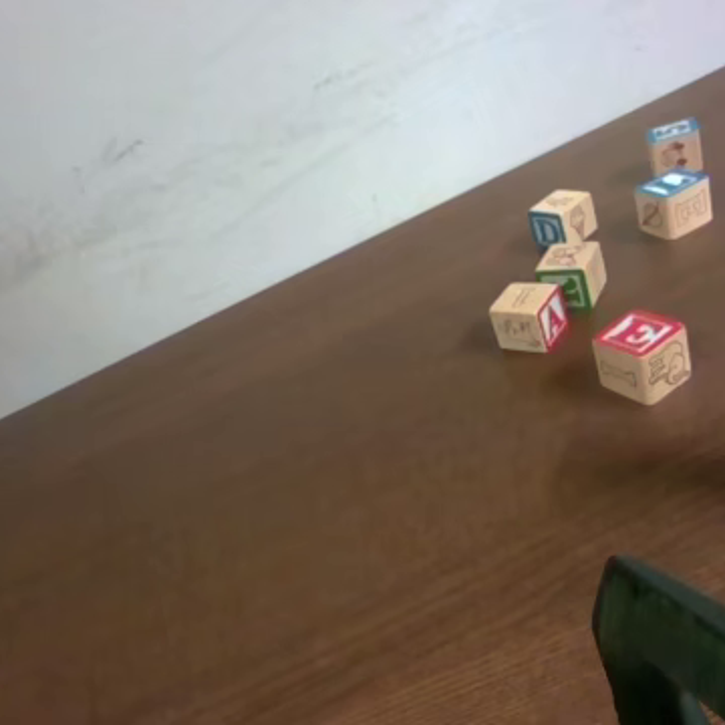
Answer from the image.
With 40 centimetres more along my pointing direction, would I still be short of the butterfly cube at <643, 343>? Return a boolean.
false
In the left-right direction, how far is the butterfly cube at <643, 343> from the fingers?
right by 17.2 centimetres
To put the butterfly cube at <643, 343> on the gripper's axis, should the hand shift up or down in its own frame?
down
